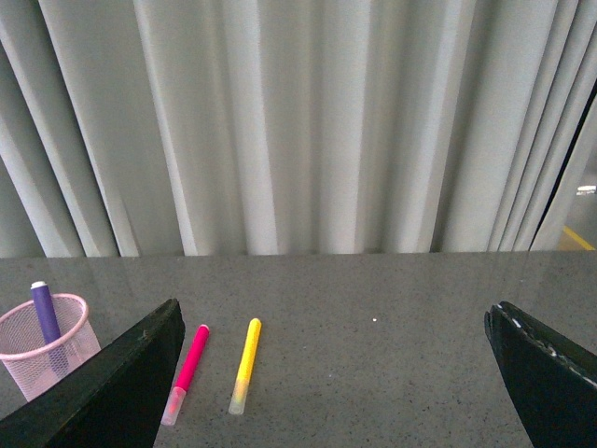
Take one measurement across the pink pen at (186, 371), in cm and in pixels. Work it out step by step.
Actual size ≈ 12.9 cm
Edges: (165, 425), (205, 325)
Apparent size = √((205 - 165)² + (425 - 325)²) = 108 px
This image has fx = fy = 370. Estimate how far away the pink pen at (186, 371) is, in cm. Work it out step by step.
Depth = focal length × actual size / apparent size = 370 × 12.9 / 108 = 44.2 cm
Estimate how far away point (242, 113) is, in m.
0.553
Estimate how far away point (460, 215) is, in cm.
63.1
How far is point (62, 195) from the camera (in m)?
0.617
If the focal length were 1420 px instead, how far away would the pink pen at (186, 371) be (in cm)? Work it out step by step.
Depth = focal length × actual size / apparent size = 1420 × 12.9 / 108 = 169.6 cm
